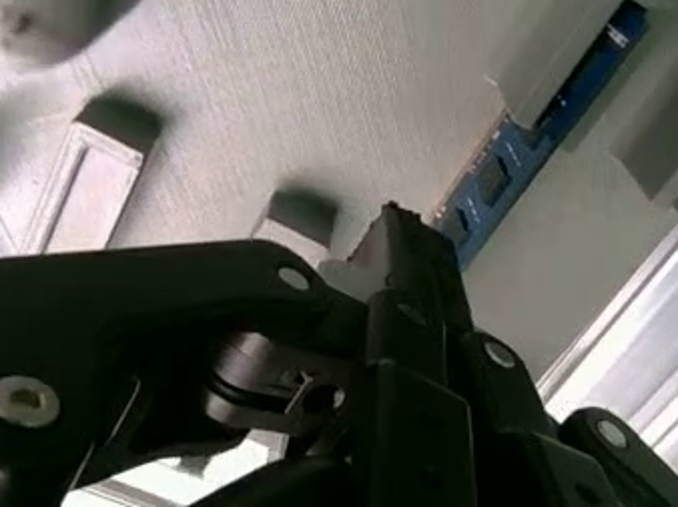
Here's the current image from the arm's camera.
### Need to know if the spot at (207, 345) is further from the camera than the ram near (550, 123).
nope

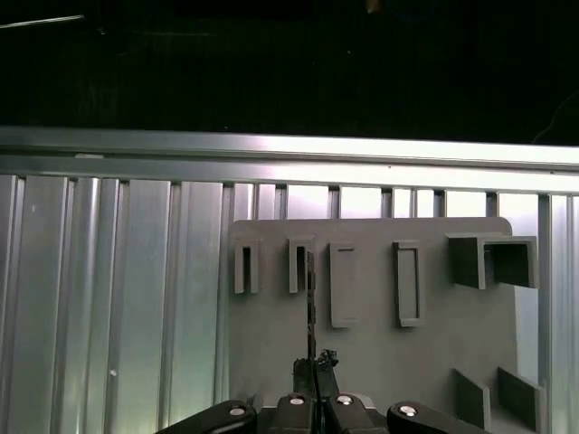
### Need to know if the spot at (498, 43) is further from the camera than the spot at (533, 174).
yep

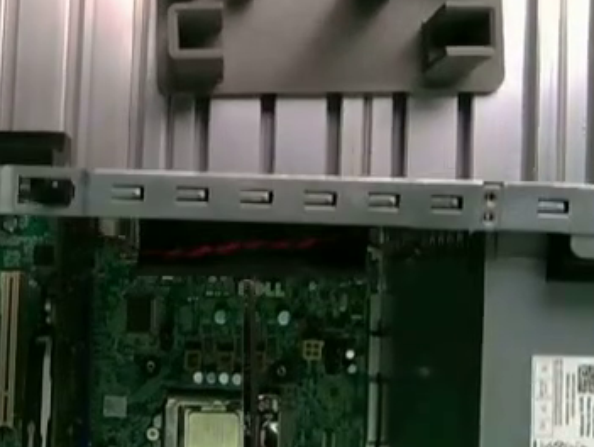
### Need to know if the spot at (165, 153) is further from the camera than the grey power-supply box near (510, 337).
yep

